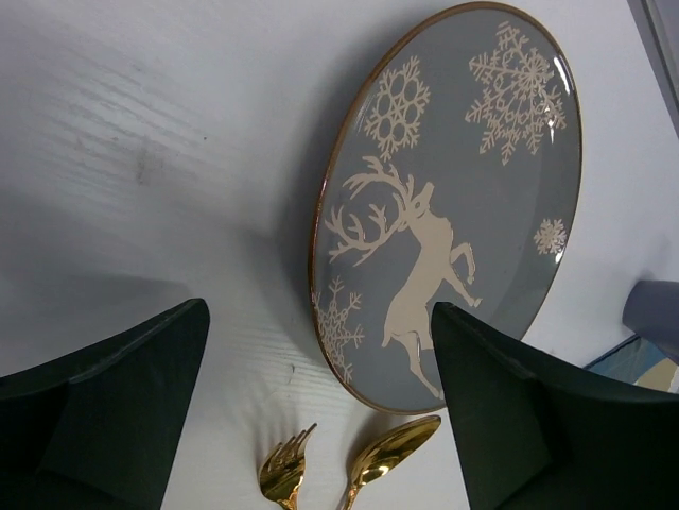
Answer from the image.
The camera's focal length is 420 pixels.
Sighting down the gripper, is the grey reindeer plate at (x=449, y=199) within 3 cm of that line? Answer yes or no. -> No.
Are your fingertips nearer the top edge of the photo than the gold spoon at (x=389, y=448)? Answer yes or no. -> Yes.
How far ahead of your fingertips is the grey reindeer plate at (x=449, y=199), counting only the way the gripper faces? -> 9.3 cm.
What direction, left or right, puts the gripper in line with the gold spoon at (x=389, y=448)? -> Right.
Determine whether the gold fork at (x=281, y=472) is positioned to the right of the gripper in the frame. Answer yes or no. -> No.
